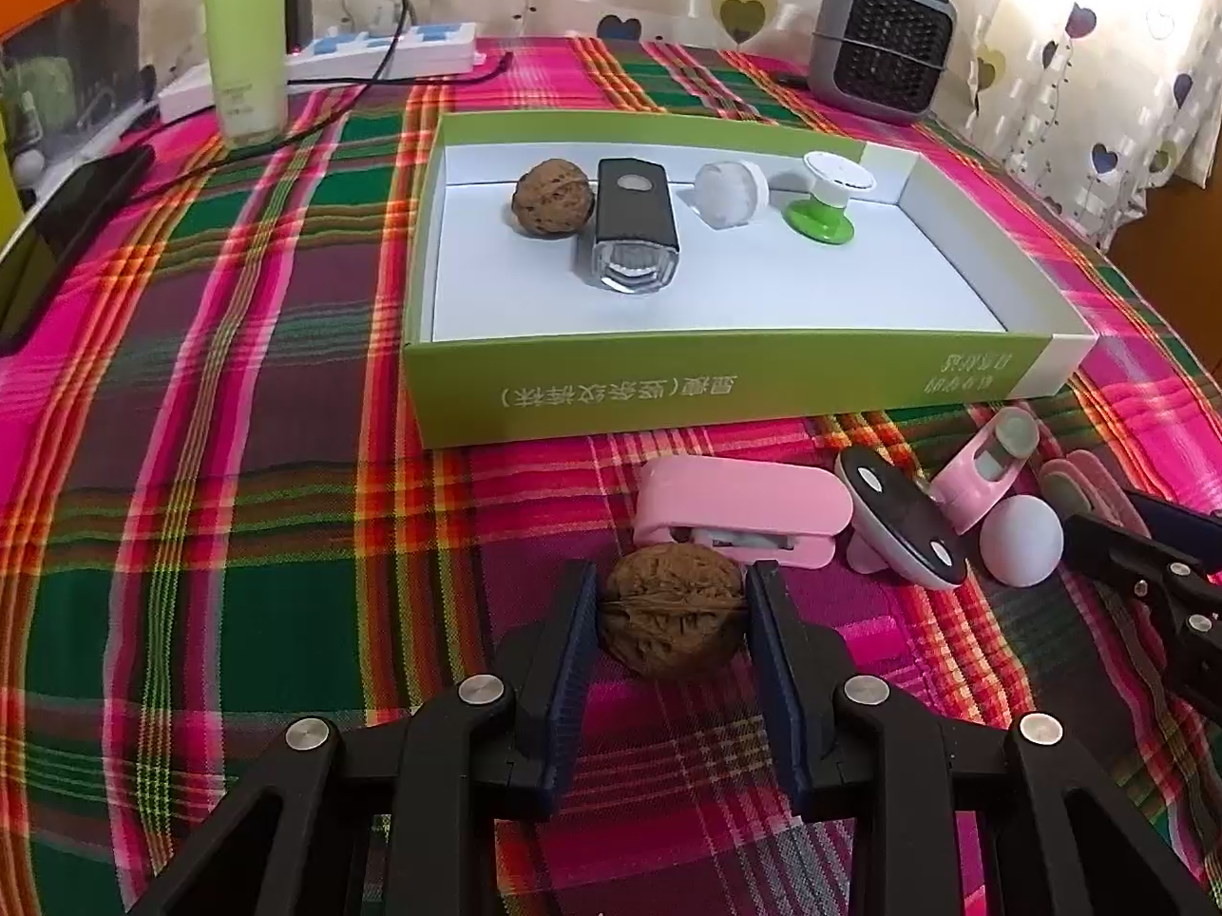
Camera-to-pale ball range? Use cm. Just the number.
13.8

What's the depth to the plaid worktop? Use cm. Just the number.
11.6

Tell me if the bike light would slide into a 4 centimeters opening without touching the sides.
yes

